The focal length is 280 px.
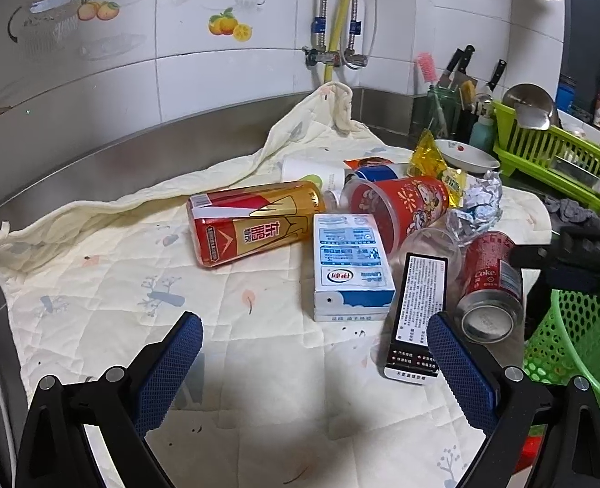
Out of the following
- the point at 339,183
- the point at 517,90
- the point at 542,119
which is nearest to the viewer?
the point at 339,183

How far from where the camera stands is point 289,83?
21.71 inches

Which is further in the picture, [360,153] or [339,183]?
[360,153]

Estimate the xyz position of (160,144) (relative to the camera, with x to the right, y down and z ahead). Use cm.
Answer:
(-21.5, -14.9, 36.9)

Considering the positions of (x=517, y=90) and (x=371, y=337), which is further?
(x=517, y=90)

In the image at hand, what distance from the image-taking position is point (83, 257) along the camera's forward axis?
0.926ft

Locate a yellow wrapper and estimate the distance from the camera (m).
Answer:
(433, 163), 0.300 m

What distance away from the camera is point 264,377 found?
19.3 cm

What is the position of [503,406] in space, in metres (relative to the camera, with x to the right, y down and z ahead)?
(0.056, 0.047, 0.053)

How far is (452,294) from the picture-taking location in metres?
0.256

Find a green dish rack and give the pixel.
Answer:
(554, 151)

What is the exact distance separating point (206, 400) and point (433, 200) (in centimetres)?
28.8

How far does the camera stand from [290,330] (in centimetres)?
22.9

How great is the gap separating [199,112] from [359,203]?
1.050ft

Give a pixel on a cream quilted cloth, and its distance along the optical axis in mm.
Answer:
(109, 270), 271 mm

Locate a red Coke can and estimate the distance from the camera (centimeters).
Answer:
(493,288), 18.0 centimeters

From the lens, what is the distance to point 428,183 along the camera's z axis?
0.941 feet

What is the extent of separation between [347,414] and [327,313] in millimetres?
86

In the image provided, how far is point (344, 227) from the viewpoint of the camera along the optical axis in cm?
27.1

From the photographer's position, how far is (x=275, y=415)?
0.554 ft

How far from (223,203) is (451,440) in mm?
282

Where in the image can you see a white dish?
(468, 156)

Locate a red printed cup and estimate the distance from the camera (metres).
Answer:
(399, 208), 0.252 metres
